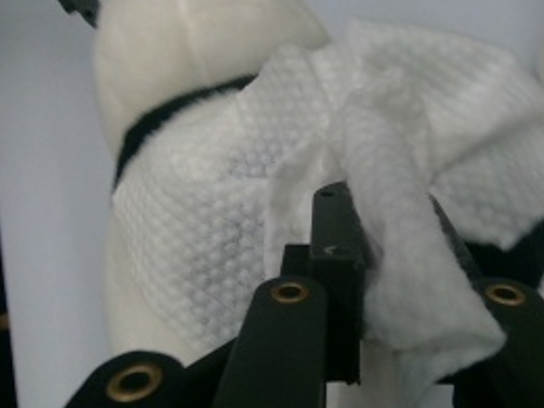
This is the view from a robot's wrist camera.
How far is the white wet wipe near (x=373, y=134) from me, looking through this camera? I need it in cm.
9.4 centimeters

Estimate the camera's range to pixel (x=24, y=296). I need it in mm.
267 millimeters

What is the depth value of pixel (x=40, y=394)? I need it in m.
0.240 meters

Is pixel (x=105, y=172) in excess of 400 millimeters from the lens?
No

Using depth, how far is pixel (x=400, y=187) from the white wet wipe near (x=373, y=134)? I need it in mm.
17 millimeters

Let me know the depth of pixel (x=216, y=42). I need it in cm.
16.7 centimeters

